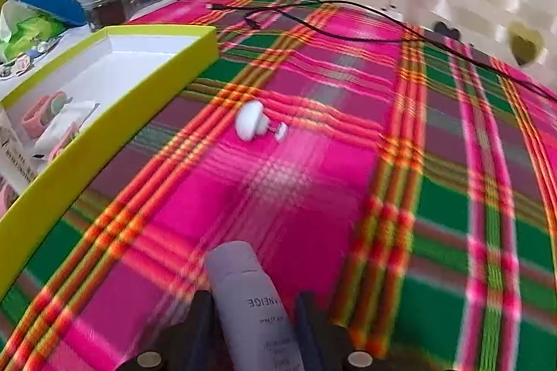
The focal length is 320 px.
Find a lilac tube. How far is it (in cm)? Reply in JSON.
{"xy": [258, 329], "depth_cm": 10.5}
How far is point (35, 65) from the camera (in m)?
0.342
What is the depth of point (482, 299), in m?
0.127
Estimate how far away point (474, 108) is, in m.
0.233
